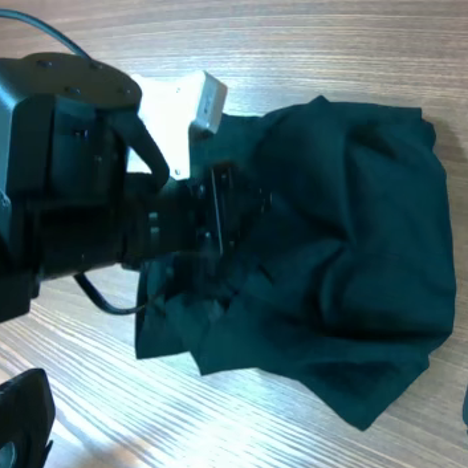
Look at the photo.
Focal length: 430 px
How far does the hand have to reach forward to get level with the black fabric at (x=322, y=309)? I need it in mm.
242 millimeters.
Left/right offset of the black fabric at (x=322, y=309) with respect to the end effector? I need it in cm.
4.6 centimeters right.
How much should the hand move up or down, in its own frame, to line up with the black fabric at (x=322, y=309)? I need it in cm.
14.3 centimeters down.
